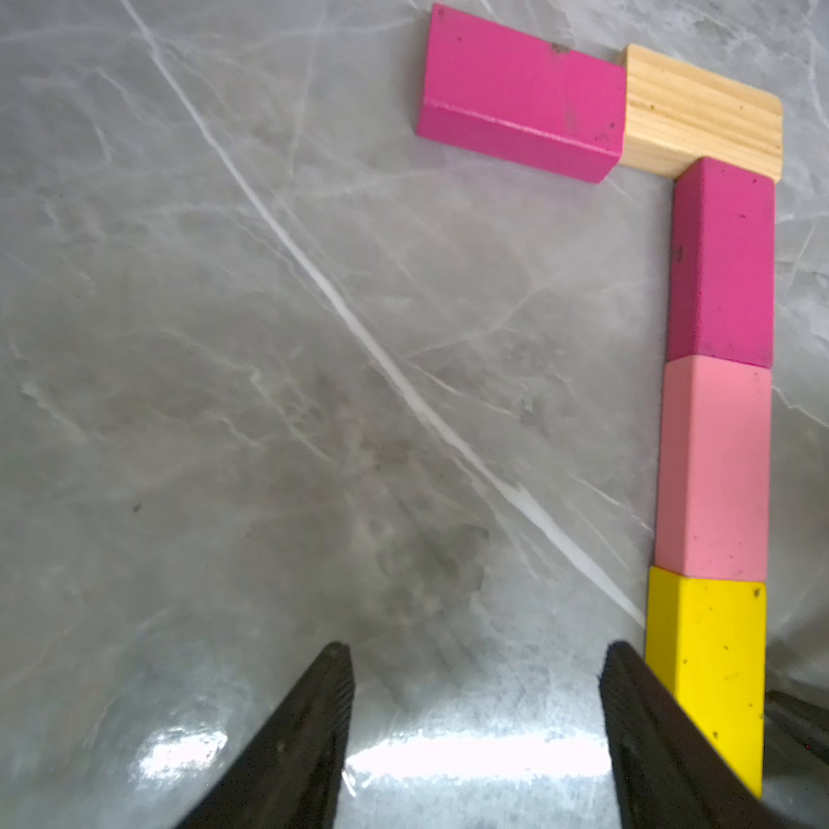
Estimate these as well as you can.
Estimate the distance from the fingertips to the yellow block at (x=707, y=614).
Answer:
About 7.4 cm.
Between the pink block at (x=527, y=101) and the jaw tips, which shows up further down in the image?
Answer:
The jaw tips are further down in the image.
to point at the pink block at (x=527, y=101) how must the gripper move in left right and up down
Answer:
Needs 1.5 cm right and 10.1 cm up to point at the pink block at (x=527, y=101).
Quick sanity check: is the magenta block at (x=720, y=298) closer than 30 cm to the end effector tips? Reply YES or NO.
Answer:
YES
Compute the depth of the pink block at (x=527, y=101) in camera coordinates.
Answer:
The pink block at (x=527, y=101) sits about 13.1 cm away.
